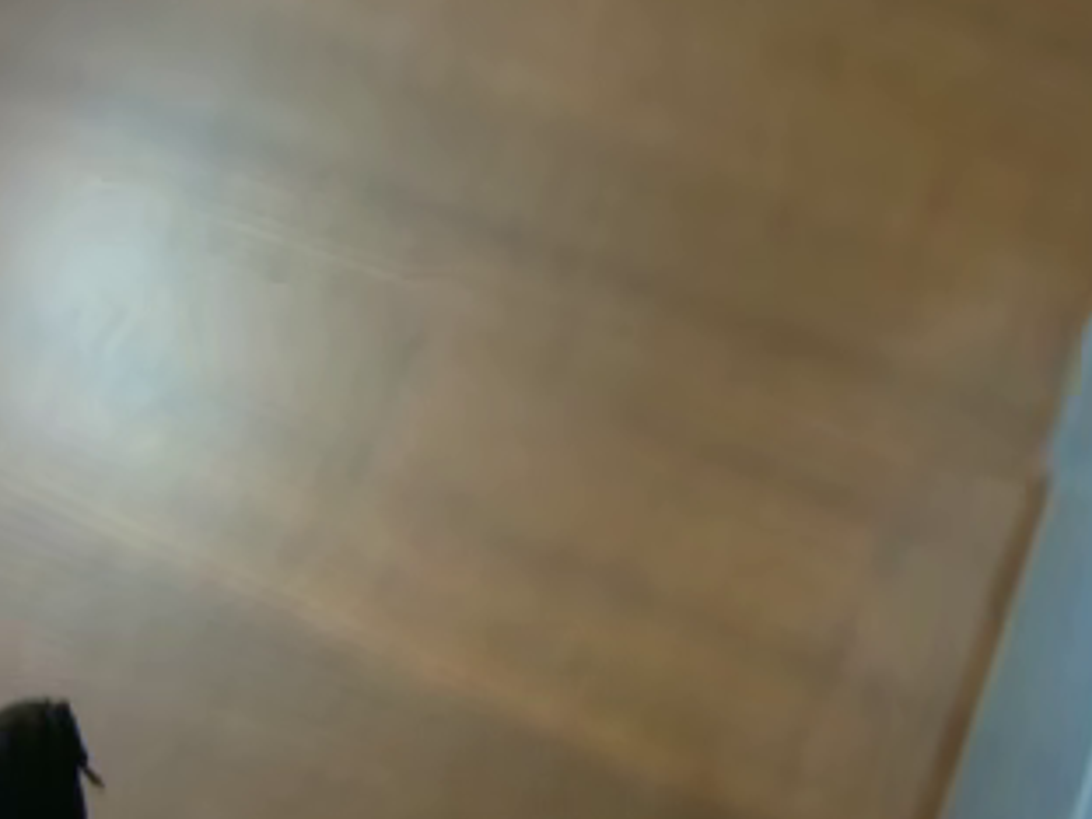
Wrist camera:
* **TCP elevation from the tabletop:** 0.269 m
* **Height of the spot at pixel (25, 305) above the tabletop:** 0.000 m
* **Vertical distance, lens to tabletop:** 0.368 m
